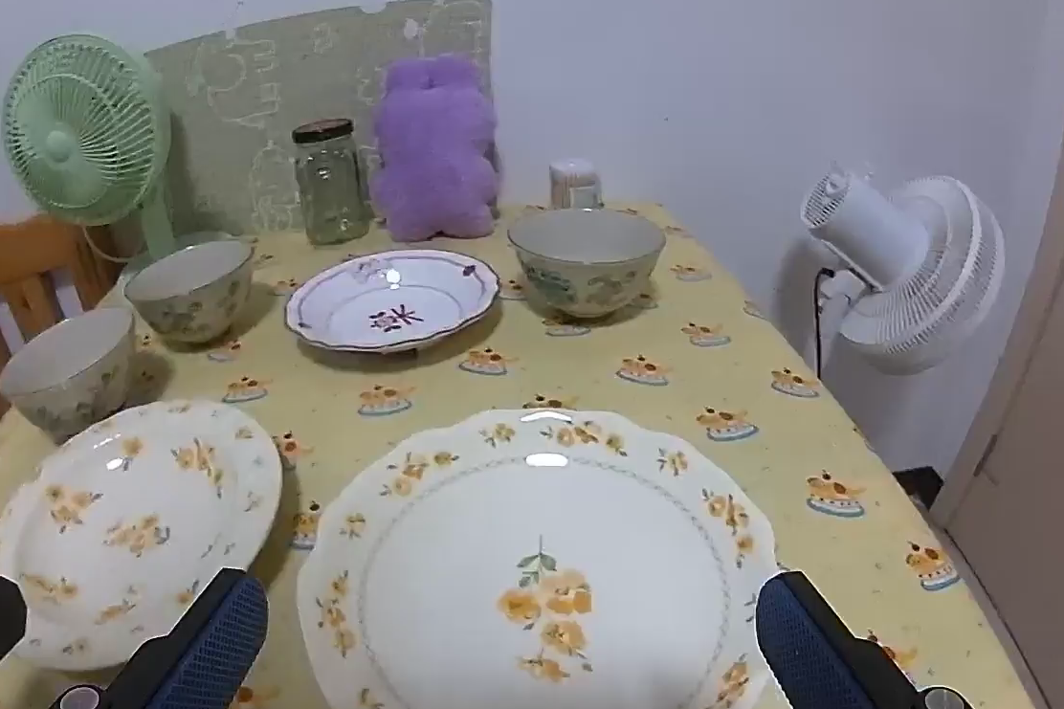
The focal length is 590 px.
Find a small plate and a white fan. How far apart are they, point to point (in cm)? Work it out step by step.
Small plate: at (389, 301), depth ≈ 51.2 cm
White fan: at (921, 250), depth ≈ 59.1 cm
Gap across the image ≈ 63.2 cm
Depth gap = 59.1 − 51.2 = 7.9 cm
Distance = √(gap across the image² + depth gap²) = √(63.2² + 7.9²) = 63.7 cm
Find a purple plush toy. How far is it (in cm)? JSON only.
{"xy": [437, 181], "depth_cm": 59.9}
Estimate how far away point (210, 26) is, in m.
0.548
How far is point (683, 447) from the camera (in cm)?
30.4
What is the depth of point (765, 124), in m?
0.694
